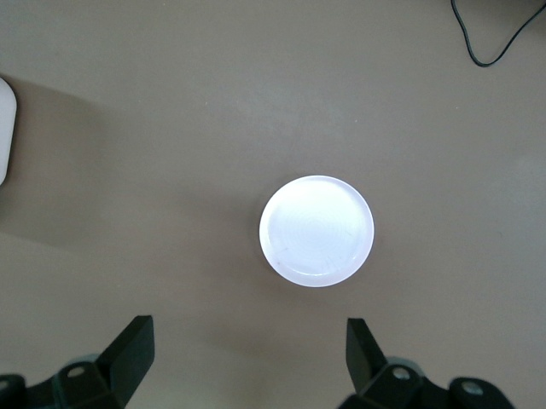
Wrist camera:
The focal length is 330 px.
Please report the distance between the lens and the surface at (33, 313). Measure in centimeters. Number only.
58.7
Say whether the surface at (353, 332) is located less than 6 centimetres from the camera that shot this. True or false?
False
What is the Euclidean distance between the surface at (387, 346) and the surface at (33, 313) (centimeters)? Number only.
63.4
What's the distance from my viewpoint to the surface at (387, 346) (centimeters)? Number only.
57.7
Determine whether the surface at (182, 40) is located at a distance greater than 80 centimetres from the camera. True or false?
False
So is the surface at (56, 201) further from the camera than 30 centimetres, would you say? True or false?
True
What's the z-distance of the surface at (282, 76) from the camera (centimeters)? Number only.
51.9
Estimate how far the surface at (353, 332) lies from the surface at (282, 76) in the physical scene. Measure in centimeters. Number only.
46.2
